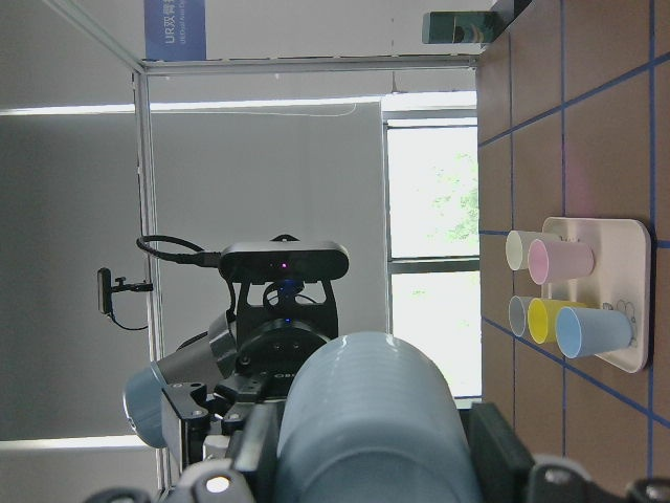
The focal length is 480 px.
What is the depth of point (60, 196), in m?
2.372
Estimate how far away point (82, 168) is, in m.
2.363
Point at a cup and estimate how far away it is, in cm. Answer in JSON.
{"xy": [587, 332], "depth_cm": 68.3}
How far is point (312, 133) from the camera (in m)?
2.333
